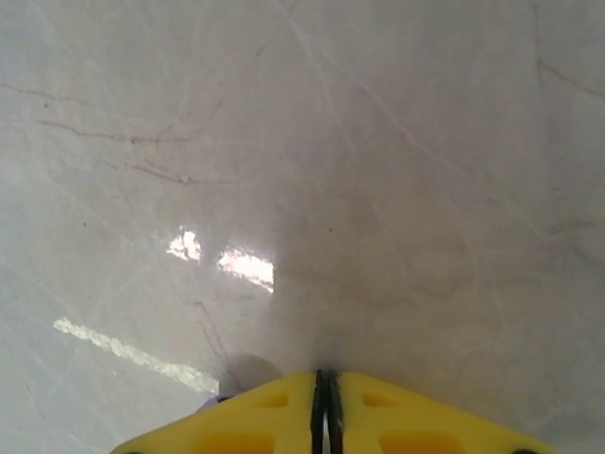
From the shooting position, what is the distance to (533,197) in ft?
0.228

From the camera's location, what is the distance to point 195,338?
98 mm

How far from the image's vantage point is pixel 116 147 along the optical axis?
0.280 ft

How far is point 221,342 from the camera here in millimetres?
96

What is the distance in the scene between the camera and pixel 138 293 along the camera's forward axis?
97mm

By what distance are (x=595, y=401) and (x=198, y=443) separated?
6.1 centimetres

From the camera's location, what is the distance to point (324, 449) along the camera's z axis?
3.64 inches

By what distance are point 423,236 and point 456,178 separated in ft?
0.034

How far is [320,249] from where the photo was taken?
0.270 ft

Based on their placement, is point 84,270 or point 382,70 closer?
point 382,70

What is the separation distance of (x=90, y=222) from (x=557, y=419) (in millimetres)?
88

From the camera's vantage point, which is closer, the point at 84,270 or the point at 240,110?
the point at 240,110

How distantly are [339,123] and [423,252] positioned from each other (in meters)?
0.023

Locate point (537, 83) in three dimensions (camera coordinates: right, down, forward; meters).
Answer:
(0.030, -0.019, 0.063)

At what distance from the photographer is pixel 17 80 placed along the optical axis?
0.085 meters

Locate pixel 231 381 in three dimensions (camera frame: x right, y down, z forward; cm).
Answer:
(-1.4, 3.0, 9.9)

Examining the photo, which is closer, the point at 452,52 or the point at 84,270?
the point at 452,52

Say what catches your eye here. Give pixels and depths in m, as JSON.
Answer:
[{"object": "marble tabletop", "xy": [426, 129], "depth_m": 0.070}]
